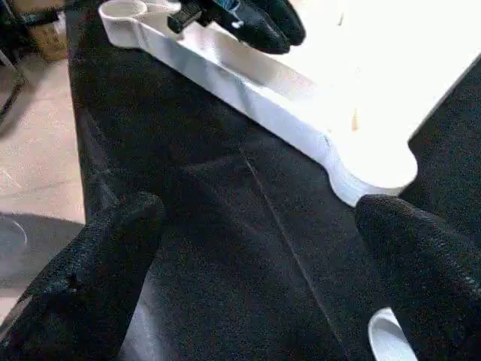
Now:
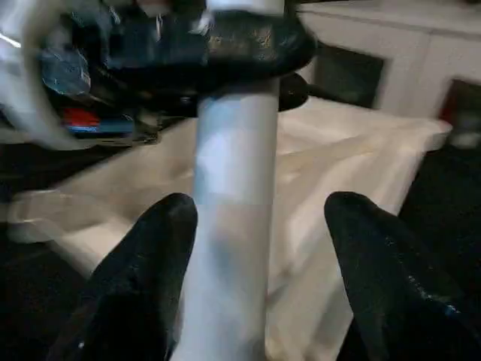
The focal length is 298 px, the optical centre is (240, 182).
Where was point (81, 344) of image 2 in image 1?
on the gripper
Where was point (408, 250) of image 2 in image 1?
on the gripper
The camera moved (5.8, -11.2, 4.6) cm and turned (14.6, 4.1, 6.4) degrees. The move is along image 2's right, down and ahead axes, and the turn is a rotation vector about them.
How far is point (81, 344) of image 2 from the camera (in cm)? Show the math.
Match in image 1: it moves with the camera, so can't triangulate
Depth by eye ≈ 5.1 cm
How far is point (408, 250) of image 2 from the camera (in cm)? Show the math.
Match in image 1: it moves with the camera, so can't triangulate
Depth by eye ≈ 6.8 cm
